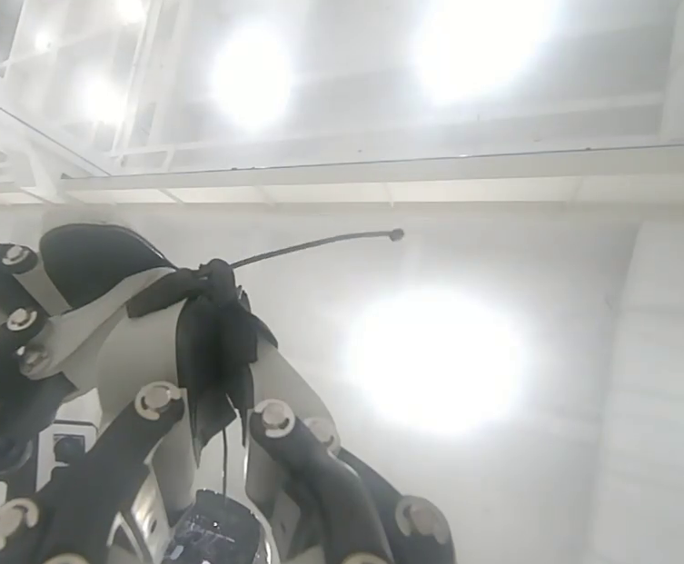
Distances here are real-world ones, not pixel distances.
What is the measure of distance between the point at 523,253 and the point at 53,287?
8.049 ft

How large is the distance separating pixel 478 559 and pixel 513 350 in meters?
1.007

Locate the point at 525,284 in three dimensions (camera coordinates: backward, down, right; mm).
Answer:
(-2336, 33, 833)

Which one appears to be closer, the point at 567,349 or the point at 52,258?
the point at 52,258

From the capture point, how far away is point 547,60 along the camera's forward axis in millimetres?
2547

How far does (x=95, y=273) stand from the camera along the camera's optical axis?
0.467 feet

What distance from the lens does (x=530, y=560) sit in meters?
2.023

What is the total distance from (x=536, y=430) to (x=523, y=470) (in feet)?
0.655

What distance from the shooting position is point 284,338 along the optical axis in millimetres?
2670

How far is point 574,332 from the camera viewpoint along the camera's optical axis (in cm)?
219.5

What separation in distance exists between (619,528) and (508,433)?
538 mm

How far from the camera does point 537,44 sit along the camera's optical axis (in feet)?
8.419

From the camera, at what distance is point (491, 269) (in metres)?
2.396

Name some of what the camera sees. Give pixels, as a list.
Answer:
- thin black plastic zip tie [317, 243]

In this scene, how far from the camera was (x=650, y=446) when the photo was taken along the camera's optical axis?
5.746 feet

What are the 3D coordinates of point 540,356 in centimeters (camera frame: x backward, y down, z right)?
(-219.2, 36.2, 85.6)
